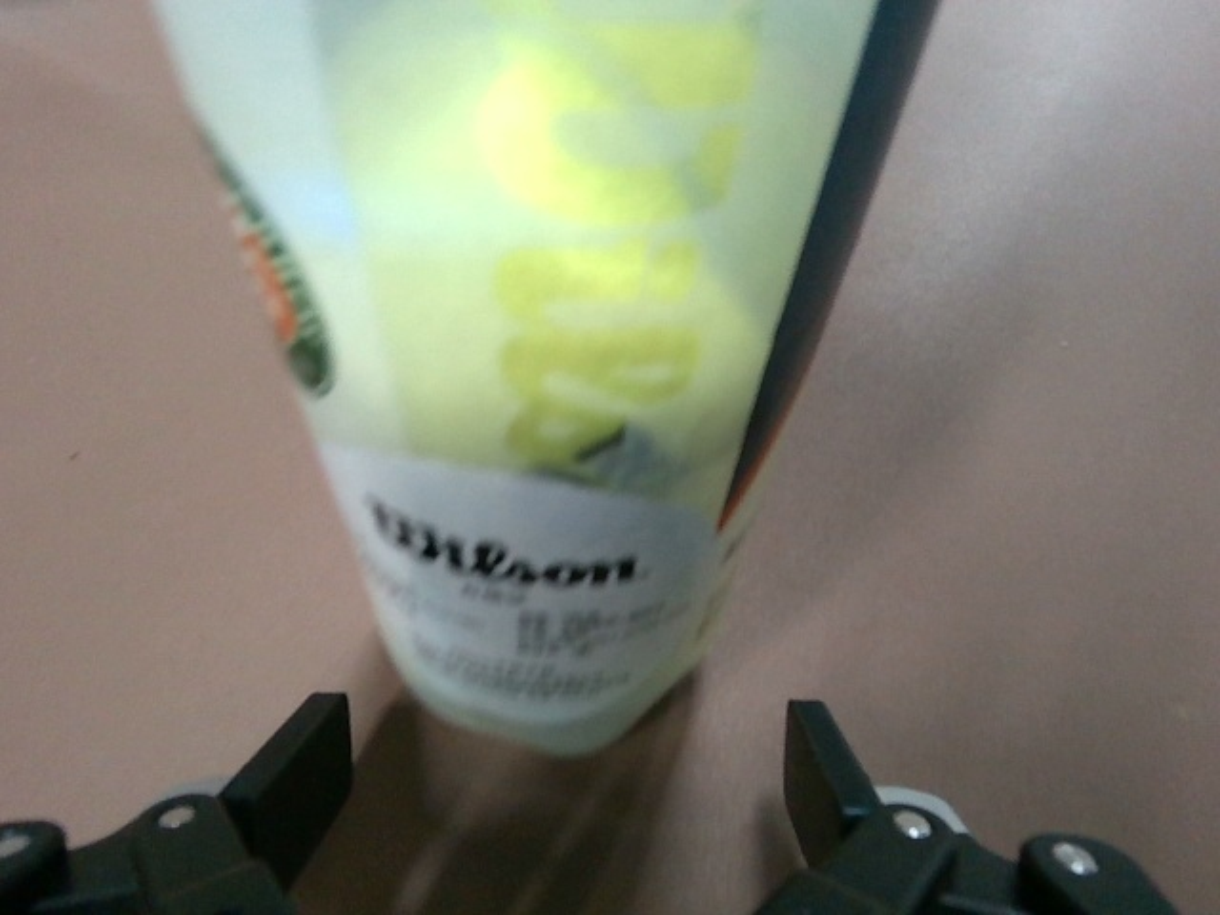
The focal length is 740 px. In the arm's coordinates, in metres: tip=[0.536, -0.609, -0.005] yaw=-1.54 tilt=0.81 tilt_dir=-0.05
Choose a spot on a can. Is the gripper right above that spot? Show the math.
Can: pixel (517, 553)
Spot straight below the gripper: (569, 745)
Error right in the image: about -0.008 m
Error up in the image: about -0.010 m (measured parallel to the ground, though from here the point appears above the landing spot)
Image right, in the arm's axes = (cos(yaw), sin(yaw)) = (cos(-1.54), sin(-1.54)) = (0.031, -1.000)
Image up, in the arm's axes = (-sin(yaw), cos(yaw)) = (1.000, 0.031)
Move = error right * image right + error up * image up = -0.008 * (0.031, -1.000) + (-0.010) * (1.000, 0.031) = (-0.010, 0.008) m
Goal = tip + move = (0.536, -0.609) + (-0.010, 0.008) = (0.526, -0.601) m
Distance to move = sqrt((-0.010)^2 + 0.008^2) = 0.013 m
Lined up (within 0.02 m)? 0.013 < 0.02, so yes
